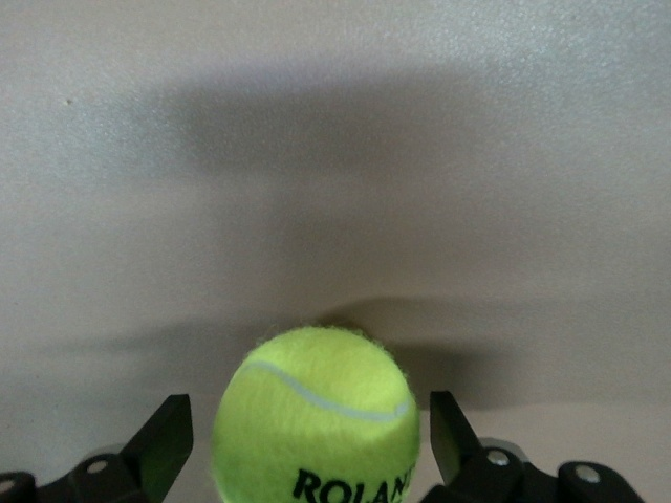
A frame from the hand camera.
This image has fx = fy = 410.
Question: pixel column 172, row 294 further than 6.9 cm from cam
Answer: yes

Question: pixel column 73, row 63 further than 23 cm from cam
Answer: no

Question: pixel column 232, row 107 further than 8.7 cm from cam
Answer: yes

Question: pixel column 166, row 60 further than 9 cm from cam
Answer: yes

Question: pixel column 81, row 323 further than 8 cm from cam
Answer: yes

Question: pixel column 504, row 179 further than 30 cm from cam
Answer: no

